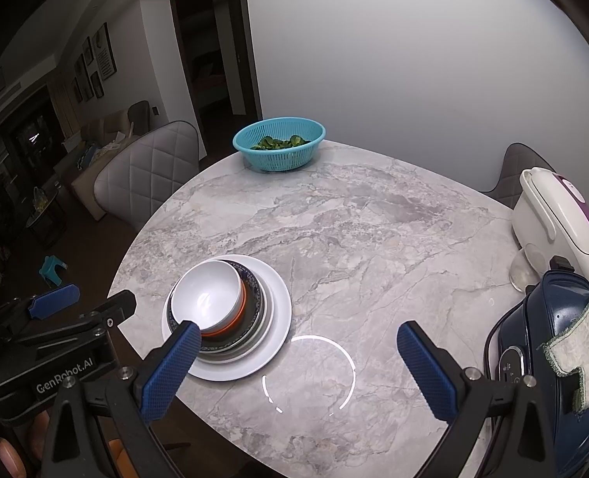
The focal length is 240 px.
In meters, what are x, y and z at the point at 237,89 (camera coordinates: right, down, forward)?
(-0.766, -2.021, 2.688)

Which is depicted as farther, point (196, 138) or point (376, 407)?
point (196, 138)

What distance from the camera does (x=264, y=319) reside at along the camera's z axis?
0.32m

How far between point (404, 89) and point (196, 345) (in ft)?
3.64

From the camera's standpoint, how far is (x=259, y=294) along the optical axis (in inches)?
12.59

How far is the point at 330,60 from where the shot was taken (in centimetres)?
86.3

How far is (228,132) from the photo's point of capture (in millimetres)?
2678

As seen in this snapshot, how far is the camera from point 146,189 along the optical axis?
0.74 metres

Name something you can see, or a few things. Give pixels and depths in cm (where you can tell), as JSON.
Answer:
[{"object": "dark blue appliance", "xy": [547, 335]}, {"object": "glass", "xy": [525, 269]}, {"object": "white bowl", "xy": [208, 292], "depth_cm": 33.5}]

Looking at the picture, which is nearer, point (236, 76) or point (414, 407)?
point (414, 407)

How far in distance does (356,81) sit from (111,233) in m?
2.27

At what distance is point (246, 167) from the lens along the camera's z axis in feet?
2.20

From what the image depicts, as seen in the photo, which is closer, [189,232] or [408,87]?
[189,232]

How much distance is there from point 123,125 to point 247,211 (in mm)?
2305

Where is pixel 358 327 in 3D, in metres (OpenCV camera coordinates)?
(0.098, 0.135, 0.337)

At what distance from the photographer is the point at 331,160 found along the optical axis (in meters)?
0.66

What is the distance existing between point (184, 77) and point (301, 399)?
2.38m

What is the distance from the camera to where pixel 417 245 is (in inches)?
17.07
